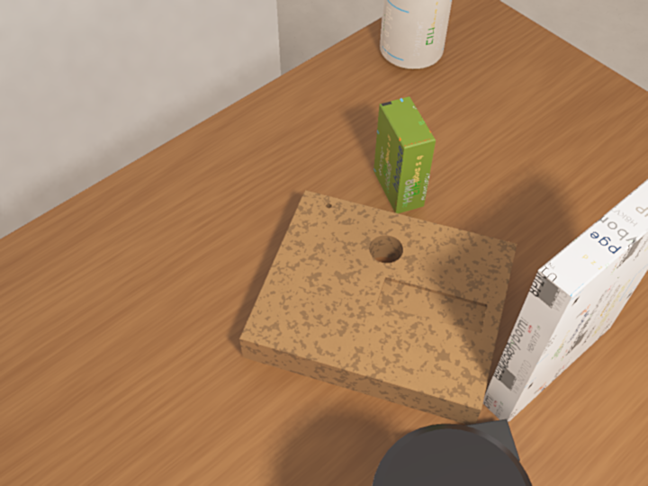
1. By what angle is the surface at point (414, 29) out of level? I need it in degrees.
90
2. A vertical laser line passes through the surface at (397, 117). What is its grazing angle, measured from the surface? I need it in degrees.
90
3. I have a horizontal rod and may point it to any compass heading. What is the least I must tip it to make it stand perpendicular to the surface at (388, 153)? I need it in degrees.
0
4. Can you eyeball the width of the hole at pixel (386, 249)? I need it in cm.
2
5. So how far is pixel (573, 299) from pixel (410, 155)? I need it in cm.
18
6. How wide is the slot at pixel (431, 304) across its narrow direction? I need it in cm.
2
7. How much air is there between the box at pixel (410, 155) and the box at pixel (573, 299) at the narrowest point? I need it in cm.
13
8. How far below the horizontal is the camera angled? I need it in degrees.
54
